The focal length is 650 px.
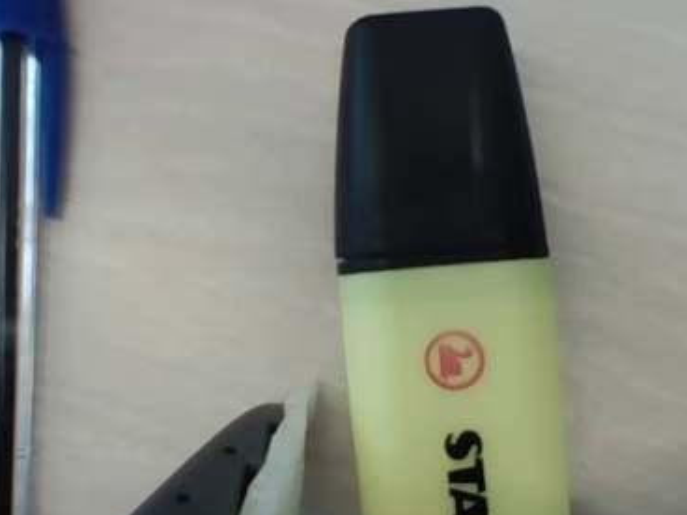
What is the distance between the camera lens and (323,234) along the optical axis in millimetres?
118

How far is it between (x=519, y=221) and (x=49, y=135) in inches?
3.31

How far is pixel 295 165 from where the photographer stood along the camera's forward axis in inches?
4.71

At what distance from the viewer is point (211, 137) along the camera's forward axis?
12.0 cm

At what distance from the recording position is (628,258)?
0.117 meters

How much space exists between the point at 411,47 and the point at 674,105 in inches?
1.85

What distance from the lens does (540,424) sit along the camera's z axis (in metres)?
0.099

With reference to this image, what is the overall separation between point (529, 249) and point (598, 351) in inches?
1.09

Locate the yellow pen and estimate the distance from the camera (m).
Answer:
[471,497], 0.097 m

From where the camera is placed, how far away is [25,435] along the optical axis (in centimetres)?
11.7

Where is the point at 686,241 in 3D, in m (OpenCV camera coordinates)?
(0.058, -0.002, 0.117)

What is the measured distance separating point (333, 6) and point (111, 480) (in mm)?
95

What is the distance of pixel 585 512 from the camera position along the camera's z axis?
113mm

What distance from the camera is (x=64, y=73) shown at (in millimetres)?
122

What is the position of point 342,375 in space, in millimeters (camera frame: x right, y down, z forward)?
(0, 21, 116)
